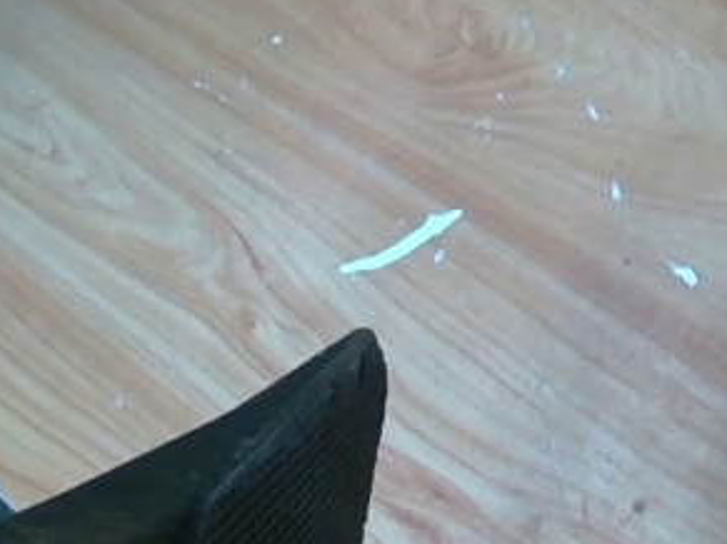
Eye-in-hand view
### Give me the depth of pixel [148, 385]. (Unit: centimetres) No need to be exact. Answer in a sentence.
The distance from the camera to pixel [148, 385] is 29 centimeters.

### Distance of pixel [505, 21] from the lens (centimetres)? No need to be exact. Answer in a sentence.
Pixel [505, 21] appears at a camera distance of 27 centimeters.

### closest to cam between pixel [418, 265] and pixel [645, 470]? Answer in a sentence.
When pixel [418, 265] and pixel [645, 470] are compared by distance to the camera, the closer is pixel [645, 470].

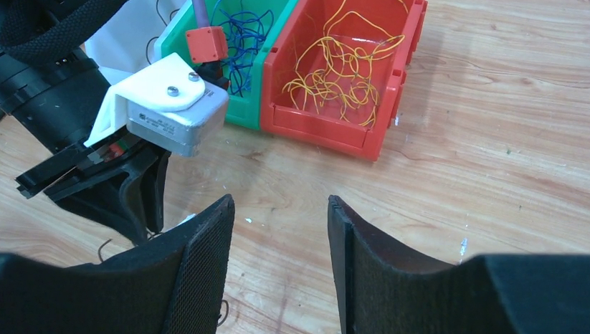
### Give me the depth of pixel [177, 191]. (Unit: centimetres) No need to be exact. Answer in a sentence.
The distance from the camera to pixel [177, 191] is 33 centimeters.

### Distance of pixel [114, 140] from the lens (centimetres)? No need to be exact. Answer in a sentence.
Pixel [114, 140] appears at a camera distance of 18 centimeters.

### closest to cam between pixel [441, 92] and pixel [225, 202]? Answer in a sentence.
When pixel [441, 92] and pixel [225, 202] are compared by distance to the camera, the closer is pixel [225, 202].

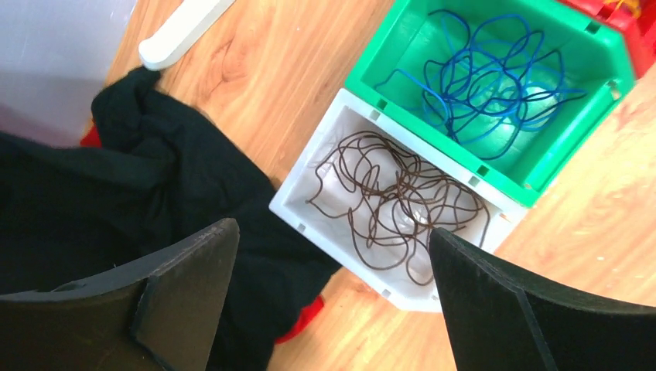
### Give me the depth of pixel [383, 26]. (Unit: centimetres) No need to be exact. Answer in a sentence.
The distance from the camera to pixel [383, 26] is 25 centimeters.

### Distance of pixel [104, 117] from the lens (centimetres)? No need to be exact. Answer in a sentence.
Pixel [104, 117] appears at a camera distance of 36 centimeters.

### closest to cam between pixel [589, 144] and pixel [339, 34]? Answer in a sentence.
When pixel [589, 144] and pixel [339, 34] are compared by distance to the camera, the closer is pixel [589, 144].

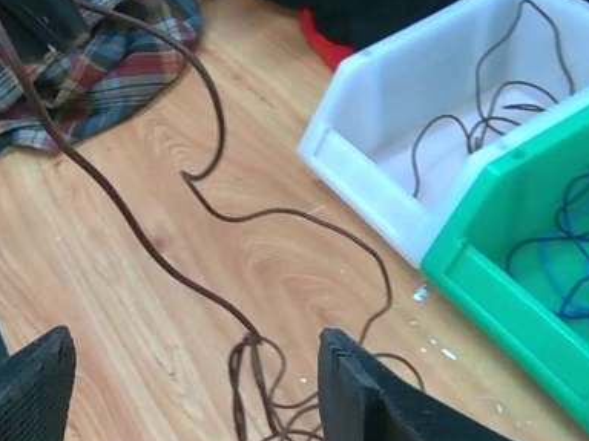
### Give me the depth of pixel [227, 54]. (Unit: centimetres) No need to be exact. Answer in a sentence.
The distance from the camera to pixel [227, 54] is 58 centimeters.

### Distance of pixel [528, 247] from the lens (centimetres)? No need to be exact. Answer in a sentence.
Pixel [528, 247] appears at a camera distance of 39 centimeters.

### closest to cam between pixel [284, 238] and pixel [263, 23]? Answer in a sentence.
When pixel [284, 238] and pixel [263, 23] are compared by distance to the camera, the closer is pixel [284, 238].

